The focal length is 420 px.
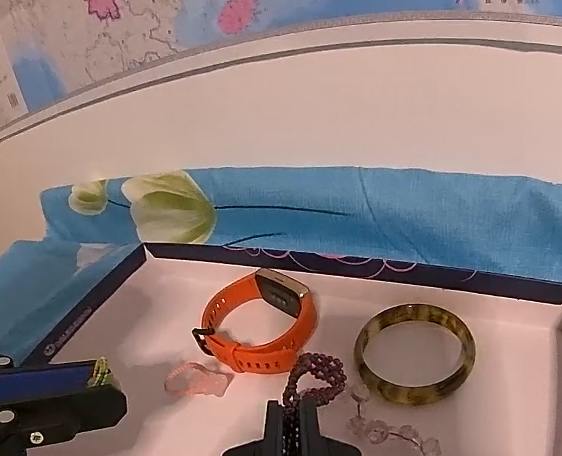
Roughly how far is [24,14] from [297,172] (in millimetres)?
395

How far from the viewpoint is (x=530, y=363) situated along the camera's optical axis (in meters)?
0.174

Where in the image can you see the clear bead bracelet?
[394,451]

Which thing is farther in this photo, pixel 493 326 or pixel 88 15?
pixel 88 15

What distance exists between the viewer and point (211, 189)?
0.371 metres

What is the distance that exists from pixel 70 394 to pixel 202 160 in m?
0.284

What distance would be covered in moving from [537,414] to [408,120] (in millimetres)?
204

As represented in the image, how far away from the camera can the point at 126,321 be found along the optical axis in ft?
0.907

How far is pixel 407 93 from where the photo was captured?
267 millimetres

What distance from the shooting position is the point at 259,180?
1.131ft

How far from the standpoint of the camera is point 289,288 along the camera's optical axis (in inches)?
9.13

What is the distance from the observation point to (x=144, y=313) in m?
0.281

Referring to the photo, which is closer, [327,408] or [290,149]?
[327,408]

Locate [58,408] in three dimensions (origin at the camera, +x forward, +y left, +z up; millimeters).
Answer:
(126, 82, -62)

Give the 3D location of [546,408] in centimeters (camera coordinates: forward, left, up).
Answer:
(15.0, -12.3, -7.7)

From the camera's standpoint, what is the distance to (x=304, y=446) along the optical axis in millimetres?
89

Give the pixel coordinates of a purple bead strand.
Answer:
(309, 376)

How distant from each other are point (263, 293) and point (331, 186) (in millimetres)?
102

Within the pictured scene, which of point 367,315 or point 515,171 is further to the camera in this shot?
point 515,171
